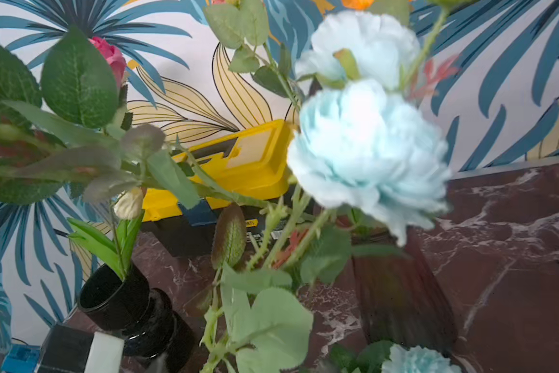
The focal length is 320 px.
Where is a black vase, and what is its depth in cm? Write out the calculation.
Location: (130, 309)
Endpoints: (93, 273), (184, 364)
Size in pixels = √((184 − 93)² + (364 − 273)²) = 129 px
Physical size ≈ 20.1 cm
Distance = focal length × physical size ÷ size in pixels = 320 × 20.1 ÷ 129 = 49.9 cm
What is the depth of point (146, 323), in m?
0.487
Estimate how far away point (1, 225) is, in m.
0.772
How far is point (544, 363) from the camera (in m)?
0.332
